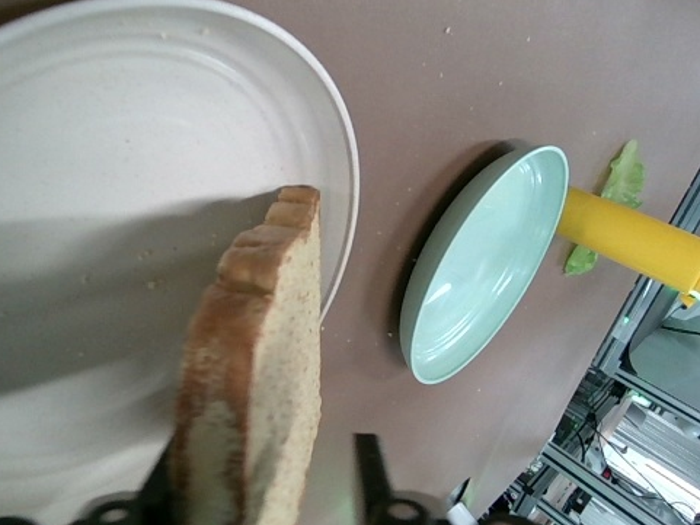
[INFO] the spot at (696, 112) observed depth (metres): 0.91
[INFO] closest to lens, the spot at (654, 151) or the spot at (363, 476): spot at (363, 476)
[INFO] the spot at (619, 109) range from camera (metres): 0.58
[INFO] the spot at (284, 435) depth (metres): 0.14
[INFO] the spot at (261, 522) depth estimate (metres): 0.13
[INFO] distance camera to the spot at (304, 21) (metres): 0.22
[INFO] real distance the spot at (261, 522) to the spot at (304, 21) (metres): 0.18
